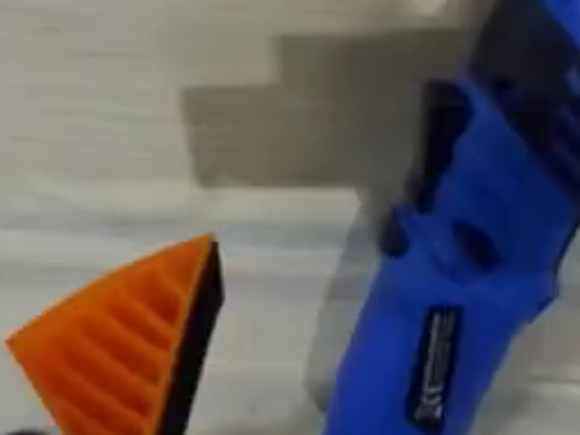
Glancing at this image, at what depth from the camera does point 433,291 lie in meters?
0.23

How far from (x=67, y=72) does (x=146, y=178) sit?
0.04 metres

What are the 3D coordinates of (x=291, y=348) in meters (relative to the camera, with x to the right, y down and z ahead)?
(0.001, 0.046, 0.293)

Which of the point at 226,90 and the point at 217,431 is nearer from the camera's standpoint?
the point at 226,90

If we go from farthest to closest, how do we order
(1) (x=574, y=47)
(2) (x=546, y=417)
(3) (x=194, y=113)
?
(2) (x=546, y=417)
(3) (x=194, y=113)
(1) (x=574, y=47)

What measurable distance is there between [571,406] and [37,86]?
0.21m

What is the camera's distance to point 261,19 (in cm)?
23.3

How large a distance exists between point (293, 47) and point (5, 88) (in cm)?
8.2

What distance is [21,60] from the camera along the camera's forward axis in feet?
0.81

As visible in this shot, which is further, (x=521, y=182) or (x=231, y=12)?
(x=231, y=12)

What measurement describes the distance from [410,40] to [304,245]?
7.5 cm

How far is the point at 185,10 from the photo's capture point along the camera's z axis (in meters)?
0.23

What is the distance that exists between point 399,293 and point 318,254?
0.04 meters

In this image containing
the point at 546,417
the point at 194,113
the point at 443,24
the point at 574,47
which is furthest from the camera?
the point at 546,417

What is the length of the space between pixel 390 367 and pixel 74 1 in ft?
0.44

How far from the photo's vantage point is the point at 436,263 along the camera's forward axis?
0.744 feet

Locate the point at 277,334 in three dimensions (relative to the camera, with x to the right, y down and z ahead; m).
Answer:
(-0.004, 0.040, 0.290)

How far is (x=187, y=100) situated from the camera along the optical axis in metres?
0.25

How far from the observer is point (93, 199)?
26.8cm

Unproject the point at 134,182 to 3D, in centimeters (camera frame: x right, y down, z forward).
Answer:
(-4.6, -1.0, 26.3)

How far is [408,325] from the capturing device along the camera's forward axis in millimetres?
236

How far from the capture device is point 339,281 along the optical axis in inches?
10.88

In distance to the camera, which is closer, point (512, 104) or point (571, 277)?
point (512, 104)
